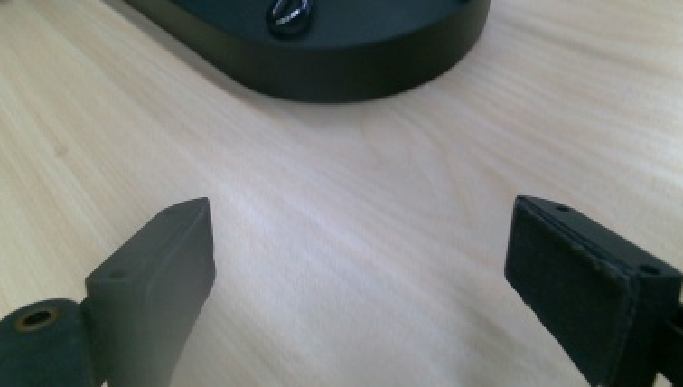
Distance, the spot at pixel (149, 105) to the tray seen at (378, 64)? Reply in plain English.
roughly 0.107 m
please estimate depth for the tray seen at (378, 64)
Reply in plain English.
Roughly 0.153 m.
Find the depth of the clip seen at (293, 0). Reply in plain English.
Approximately 0.211 m.
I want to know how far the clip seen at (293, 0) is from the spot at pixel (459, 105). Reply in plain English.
I get 0.110 m.
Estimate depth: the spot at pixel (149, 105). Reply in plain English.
The depth is 0.179 m.
